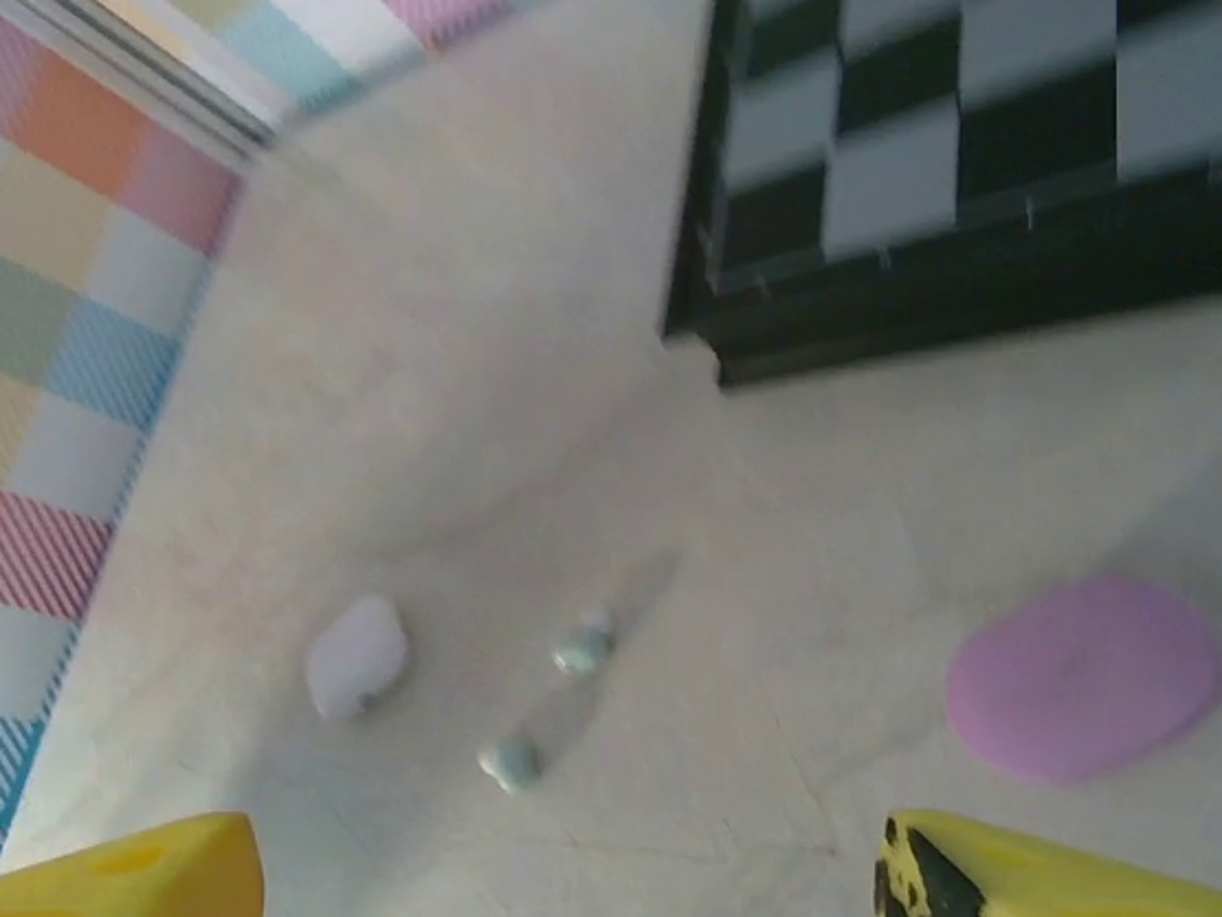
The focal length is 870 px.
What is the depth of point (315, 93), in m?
0.729
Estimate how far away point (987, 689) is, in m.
0.213
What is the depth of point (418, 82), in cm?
59.7
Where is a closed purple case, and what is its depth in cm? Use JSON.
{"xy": [1084, 676], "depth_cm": 20.1}
